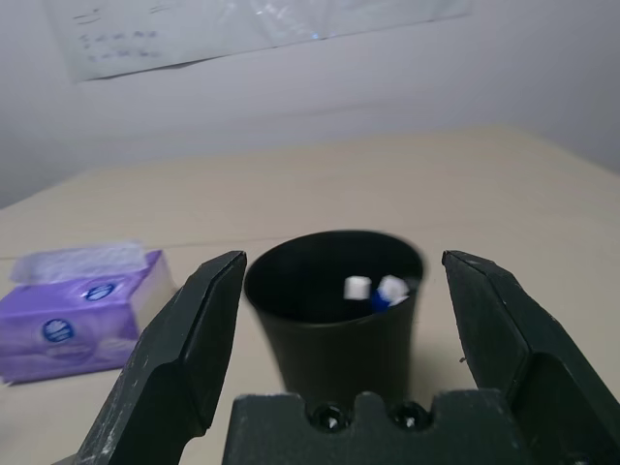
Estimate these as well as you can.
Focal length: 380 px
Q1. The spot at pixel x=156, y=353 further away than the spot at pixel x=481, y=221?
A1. No

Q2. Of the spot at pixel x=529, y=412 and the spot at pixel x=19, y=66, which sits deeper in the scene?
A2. spot at pixel x=19, y=66

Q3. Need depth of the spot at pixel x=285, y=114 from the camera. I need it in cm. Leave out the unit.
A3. 136.9

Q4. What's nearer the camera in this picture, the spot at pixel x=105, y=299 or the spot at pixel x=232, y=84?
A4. spot at pixel x=105, y=299

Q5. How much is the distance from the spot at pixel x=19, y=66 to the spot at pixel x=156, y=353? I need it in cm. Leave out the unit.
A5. 182.8

